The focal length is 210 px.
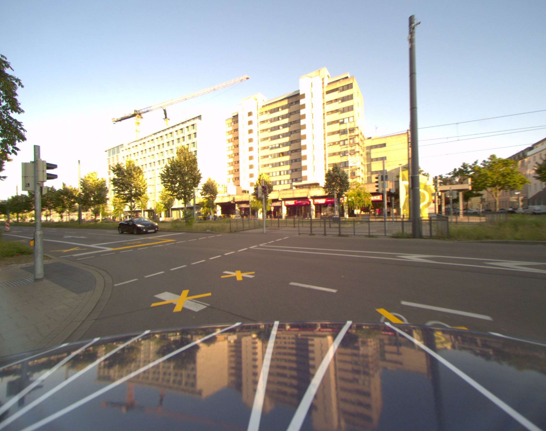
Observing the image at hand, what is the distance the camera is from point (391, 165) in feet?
181

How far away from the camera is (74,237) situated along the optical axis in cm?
1845

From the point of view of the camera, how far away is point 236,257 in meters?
7.91

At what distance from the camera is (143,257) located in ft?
29.6

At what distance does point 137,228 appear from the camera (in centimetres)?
1693

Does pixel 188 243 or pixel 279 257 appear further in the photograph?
pixel 188 243

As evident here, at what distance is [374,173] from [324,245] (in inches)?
2192

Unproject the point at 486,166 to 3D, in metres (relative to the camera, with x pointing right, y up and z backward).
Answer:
(34.35, 7.91, -33.75)

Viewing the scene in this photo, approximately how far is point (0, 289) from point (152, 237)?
10.4 m

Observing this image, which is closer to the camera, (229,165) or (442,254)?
(442,254)

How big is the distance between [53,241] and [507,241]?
2576cm

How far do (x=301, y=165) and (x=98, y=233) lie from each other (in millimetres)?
49448

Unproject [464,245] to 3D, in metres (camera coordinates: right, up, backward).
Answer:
(7.27, -1.13, -8.00)

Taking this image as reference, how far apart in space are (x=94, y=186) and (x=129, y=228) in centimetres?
1805

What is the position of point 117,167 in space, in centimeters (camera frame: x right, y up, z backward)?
(-1690, 526, -2365)

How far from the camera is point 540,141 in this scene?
164ft

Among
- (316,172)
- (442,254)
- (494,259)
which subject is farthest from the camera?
(316,172)

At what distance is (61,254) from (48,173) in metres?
6.82

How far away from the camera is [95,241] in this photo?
15004 millimetres

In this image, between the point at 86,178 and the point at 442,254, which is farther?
the point at 86,178

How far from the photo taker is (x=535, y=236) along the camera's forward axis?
7859 millimetres

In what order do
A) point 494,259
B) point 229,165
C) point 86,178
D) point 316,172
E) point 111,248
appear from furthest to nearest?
point 229,165, point 316,172, point 86,178, point 111,248, point 494,259

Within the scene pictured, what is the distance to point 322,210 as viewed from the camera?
52044 millimetres
